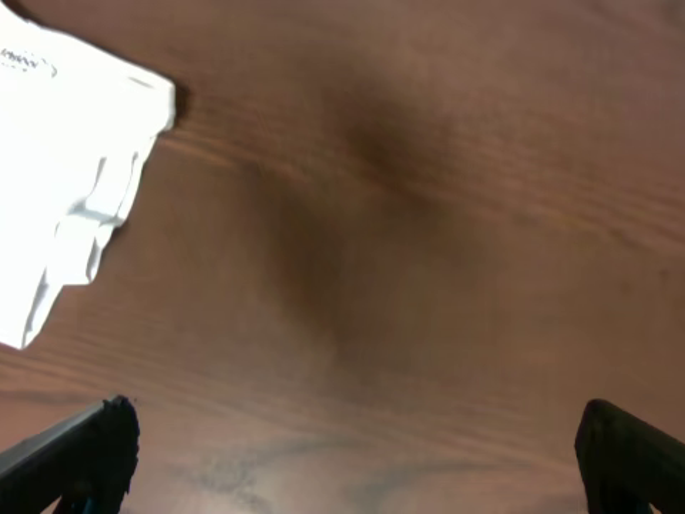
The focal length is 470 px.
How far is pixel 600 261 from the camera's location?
1.196 ft

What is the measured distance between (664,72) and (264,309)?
0.417 meters

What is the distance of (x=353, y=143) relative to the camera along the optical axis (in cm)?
37.5

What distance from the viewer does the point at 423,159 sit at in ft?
1.233

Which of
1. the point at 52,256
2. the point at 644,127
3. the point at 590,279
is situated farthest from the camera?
the point at 644,127

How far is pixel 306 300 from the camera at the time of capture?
0.341 m

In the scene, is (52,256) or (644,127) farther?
(644,127)

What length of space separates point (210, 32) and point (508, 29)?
26.4cm

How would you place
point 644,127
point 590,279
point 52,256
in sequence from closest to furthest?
1. point 52,256
2. point 590,279
3. point 644,127

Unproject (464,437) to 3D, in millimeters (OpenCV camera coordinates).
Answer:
(86, 127, 324)

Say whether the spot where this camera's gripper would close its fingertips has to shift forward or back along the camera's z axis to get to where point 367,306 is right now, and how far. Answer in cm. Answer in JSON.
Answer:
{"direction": "forward", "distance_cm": 24.7}

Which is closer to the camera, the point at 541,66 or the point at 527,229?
the point at 527,229

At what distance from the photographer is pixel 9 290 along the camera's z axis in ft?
0.977

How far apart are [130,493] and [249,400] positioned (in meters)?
0.093

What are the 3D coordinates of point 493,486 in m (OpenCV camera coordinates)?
(0.104, 0.159, 0.317)

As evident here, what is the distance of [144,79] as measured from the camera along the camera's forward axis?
0.334 metres

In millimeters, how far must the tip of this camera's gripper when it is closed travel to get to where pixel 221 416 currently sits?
248

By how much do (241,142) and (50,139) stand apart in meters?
0.131

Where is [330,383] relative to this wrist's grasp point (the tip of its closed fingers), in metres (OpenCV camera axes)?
(-0.009, 0.055, 0.232)

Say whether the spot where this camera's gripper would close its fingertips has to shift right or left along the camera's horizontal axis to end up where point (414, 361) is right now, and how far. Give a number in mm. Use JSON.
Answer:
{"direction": "right", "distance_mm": 51}

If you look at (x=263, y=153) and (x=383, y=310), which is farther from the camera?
(x=263, y=153)

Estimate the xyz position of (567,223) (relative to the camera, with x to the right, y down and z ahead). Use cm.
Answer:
(18.2, -2.7, 37.1)

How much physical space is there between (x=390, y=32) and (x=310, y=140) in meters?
0.128

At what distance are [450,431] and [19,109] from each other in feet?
1.220

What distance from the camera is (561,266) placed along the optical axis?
36.1 centimetres

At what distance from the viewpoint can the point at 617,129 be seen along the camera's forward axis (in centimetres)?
39.7

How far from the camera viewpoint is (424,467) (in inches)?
12.48
